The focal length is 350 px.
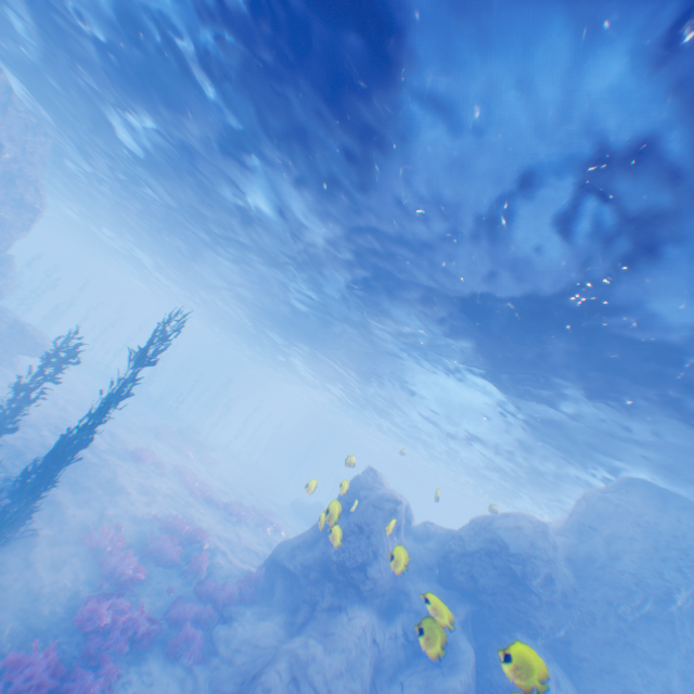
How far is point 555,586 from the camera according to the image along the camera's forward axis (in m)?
12.2

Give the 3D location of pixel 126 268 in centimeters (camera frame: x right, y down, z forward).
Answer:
(-3112, -1109, 4894)

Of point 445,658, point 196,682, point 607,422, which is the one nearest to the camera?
point 196,682

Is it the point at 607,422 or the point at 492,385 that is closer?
the point at 607,422

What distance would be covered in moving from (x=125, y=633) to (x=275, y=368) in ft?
132

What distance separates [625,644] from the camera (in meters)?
12.6

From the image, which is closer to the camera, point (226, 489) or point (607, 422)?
point (607, 422)

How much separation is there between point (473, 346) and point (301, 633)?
11403mm

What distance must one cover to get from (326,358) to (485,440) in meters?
13.3

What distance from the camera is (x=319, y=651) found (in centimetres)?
1033

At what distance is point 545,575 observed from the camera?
1212cm

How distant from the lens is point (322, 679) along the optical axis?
386 inches

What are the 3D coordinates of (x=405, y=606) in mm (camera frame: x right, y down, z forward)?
(2139, 9578, 12797)

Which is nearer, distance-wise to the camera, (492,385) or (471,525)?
(471,525)

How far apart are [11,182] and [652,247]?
28783mm

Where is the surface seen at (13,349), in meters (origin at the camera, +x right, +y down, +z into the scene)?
(-20.00, 0.16, 20.81)

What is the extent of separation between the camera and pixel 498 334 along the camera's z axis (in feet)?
39.8

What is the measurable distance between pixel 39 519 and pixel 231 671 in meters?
8.34

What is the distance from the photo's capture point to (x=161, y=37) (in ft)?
30.2

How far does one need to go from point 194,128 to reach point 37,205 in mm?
16624

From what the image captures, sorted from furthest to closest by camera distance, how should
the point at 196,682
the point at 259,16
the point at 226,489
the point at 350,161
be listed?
the point at 226,489, the point at 196,682, the point at 350,161, the point at 259,16

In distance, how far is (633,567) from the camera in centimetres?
1278

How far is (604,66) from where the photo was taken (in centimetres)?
500
